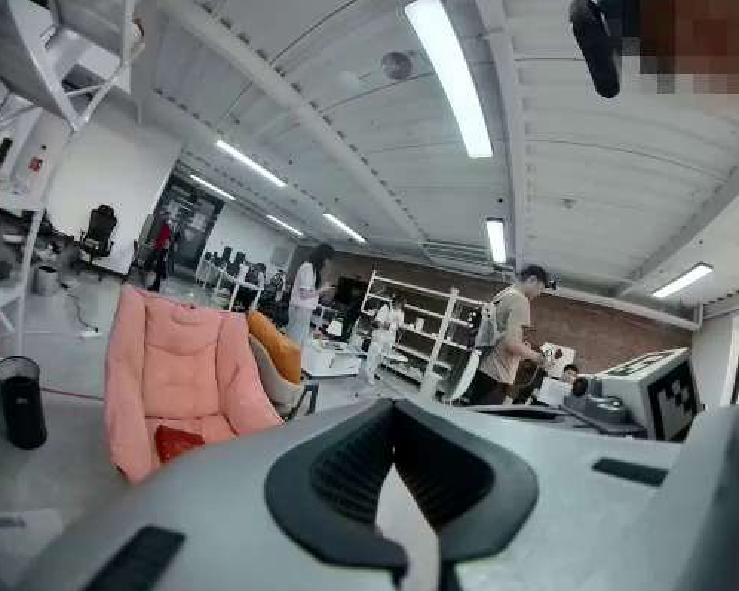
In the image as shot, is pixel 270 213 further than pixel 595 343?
Yes

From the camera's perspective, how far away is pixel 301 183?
3.883 m

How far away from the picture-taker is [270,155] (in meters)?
3.181

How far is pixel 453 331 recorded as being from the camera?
3.982 metres

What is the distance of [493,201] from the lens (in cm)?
243.9

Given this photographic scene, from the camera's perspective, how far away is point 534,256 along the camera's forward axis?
10.520 feet

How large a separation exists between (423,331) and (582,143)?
373.3cm

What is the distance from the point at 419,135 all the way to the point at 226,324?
2.299 meters

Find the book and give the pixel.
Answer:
(178,440)

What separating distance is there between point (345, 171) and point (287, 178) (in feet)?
4.886

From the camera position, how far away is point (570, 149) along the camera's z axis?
3.968 feet

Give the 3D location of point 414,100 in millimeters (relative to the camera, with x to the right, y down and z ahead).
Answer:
(347, -1673, 1522)

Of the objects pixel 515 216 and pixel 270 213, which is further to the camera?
pixel 270 213

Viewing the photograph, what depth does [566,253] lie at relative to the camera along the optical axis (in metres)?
2.661

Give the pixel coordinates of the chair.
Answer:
(172, 363)

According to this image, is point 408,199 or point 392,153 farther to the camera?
point 408,199

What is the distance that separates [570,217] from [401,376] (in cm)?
373.8

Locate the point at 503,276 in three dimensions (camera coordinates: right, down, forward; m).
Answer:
(2.662, -0.371, 3.978)

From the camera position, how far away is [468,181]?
2.307m
